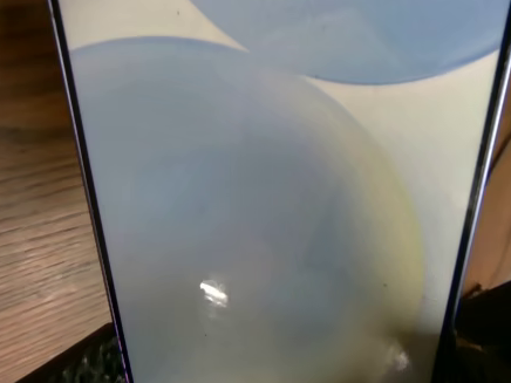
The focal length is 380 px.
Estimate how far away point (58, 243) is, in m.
0.15
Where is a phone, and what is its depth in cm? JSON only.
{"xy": [285, 117], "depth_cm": 6.6}
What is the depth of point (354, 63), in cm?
6.3
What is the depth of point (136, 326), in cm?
8.1
